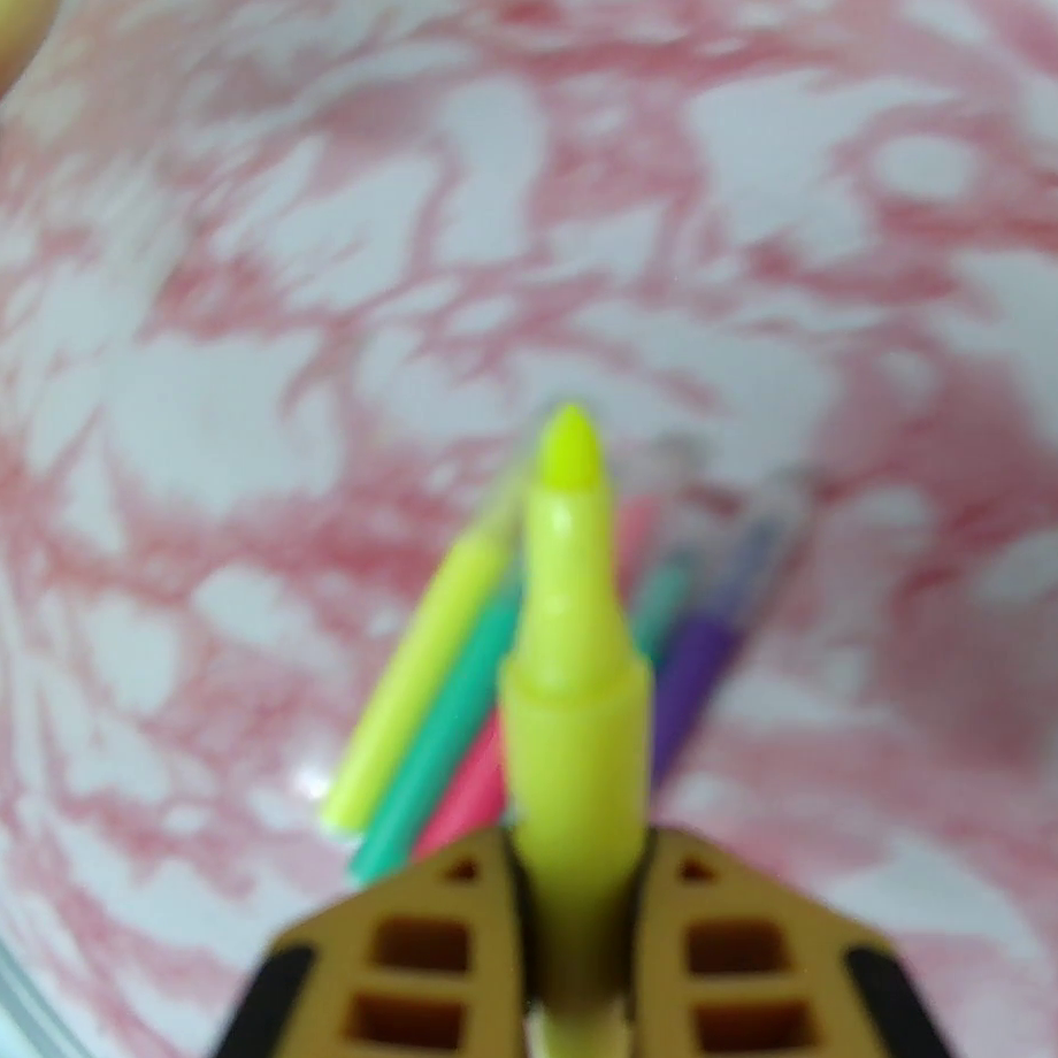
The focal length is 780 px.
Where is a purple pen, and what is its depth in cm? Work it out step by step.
Pixel: (773, 521)
Opposite edges: (693, 610), (744, 637)
Apparent size = sqrt((744 - 693)**2 + (637 - 610)**2) = 58 px
Actual size ~ 1.4 cm
Depth = focal length * actual size / apparent size = 780 * 1.4 / 58 = 18.8 cm
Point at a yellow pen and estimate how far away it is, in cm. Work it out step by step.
Pixel: (573, 676)
Opposite edges: (505, 762), (648, 762)
Apparent size = 648 - 505 = 143 px
Actual size ~ 1.4 cm
Depth = focal length * actual size / apparent size = 780 * 1.4 / 143 = 7.6 cm
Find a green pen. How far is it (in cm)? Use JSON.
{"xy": [466, 697], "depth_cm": 18.8}
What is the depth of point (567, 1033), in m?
0.084
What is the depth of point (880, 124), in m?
0.196
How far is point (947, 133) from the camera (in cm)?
19.0
